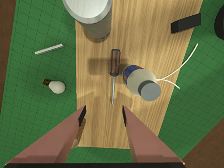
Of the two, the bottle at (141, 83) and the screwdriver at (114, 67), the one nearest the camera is the bottle.
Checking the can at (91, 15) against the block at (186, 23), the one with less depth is the can.
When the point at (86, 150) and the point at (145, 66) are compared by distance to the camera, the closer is the point at (145, 66).
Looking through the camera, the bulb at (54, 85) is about 231 mm away.
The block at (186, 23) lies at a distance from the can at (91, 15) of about 210 mm.
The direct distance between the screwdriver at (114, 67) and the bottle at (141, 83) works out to 95 mm.
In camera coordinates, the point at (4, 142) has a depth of 321 mm.
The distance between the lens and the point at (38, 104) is 279 mm.
